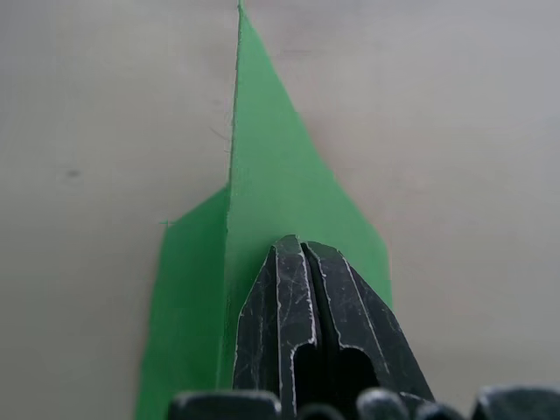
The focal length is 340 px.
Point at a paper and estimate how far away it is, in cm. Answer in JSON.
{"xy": [283, 192], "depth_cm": 12.2}
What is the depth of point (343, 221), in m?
0.13
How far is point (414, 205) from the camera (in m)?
0.15
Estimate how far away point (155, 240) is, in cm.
13.9
